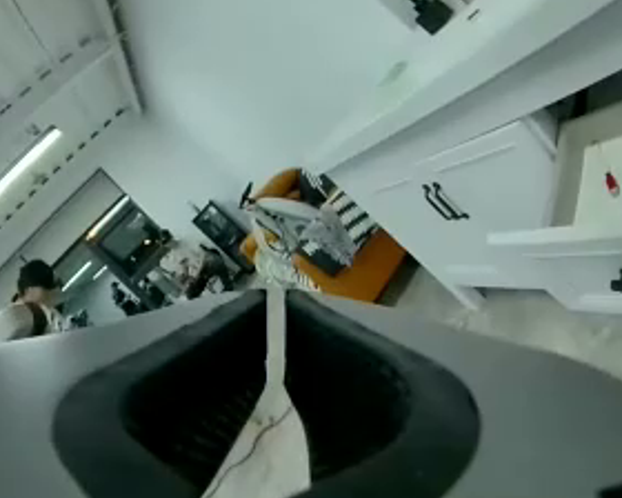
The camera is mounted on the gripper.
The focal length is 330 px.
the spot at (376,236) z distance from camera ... 145.1 cm
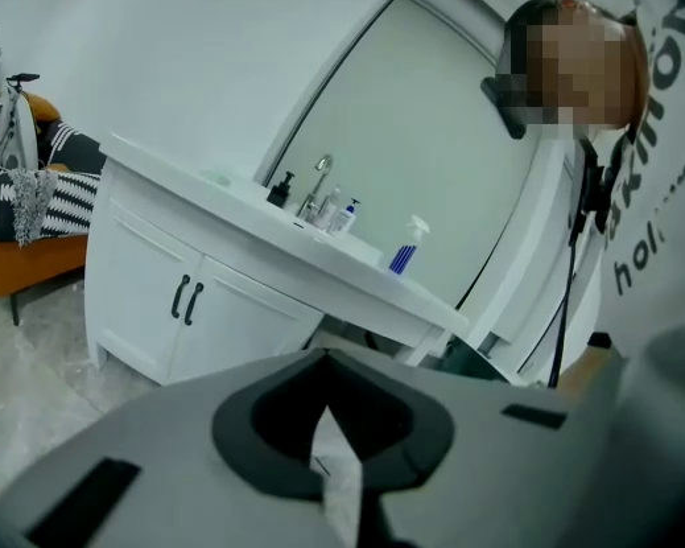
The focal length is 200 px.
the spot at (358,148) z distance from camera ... 90.7 cm
